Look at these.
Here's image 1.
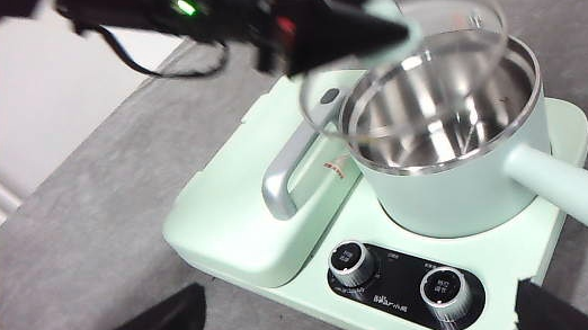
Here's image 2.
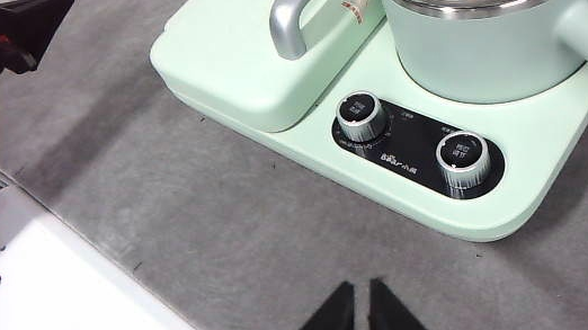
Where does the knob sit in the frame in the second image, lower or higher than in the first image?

Higher

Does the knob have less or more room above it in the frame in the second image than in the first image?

Less

